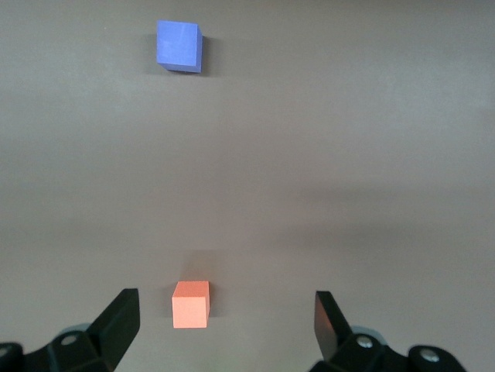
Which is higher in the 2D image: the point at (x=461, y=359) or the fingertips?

The fingertips

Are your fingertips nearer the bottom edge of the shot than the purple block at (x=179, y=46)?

Yes

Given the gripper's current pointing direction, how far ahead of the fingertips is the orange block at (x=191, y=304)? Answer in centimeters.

35.7 centimeters

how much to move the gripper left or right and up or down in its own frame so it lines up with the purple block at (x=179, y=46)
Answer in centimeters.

Left by 9.1 centimeters, up by 23.8 centimeters

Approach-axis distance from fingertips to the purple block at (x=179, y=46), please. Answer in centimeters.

31.6 centimeters

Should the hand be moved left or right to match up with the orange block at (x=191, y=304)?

Left

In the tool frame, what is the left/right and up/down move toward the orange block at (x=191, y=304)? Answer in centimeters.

Left by 9.1 centimeters, down by 19.6 centimeters

